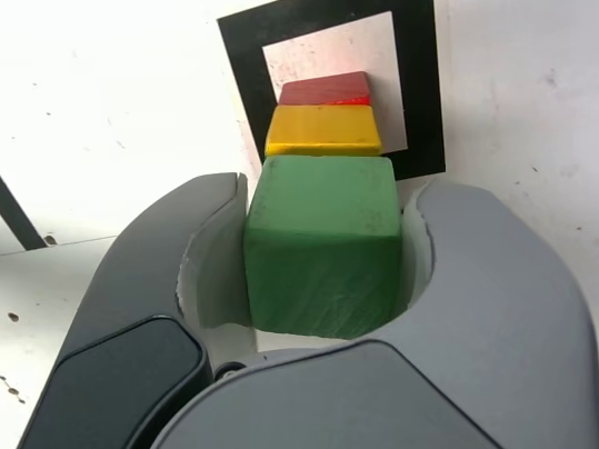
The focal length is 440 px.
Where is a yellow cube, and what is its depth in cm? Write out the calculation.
Location: (302, 129)
Endpoints: (268, 131), (377, 131)
Apparent span = 377 - 268 = 109 px
True span ≈ 4.0 cm
Depth = focal length · true span / apparent span = 440 · 4.0 / 109 = 16.1 cm
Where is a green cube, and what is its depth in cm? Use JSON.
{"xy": [322, 223], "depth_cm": 10.8}
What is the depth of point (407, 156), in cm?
23.3
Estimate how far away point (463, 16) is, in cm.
19.3
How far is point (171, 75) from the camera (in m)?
0.227
